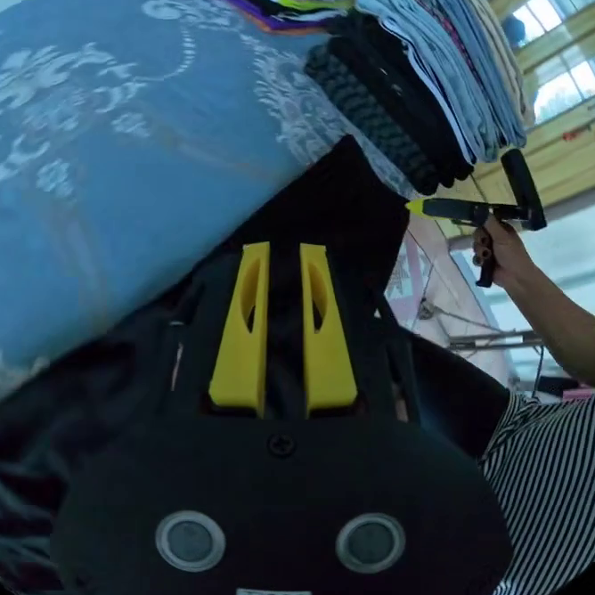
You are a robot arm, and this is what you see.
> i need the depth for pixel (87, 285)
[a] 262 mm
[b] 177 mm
a
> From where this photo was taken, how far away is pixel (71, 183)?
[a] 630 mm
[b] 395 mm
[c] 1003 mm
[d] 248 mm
d
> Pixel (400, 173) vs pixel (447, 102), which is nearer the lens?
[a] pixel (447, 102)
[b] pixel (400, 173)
a
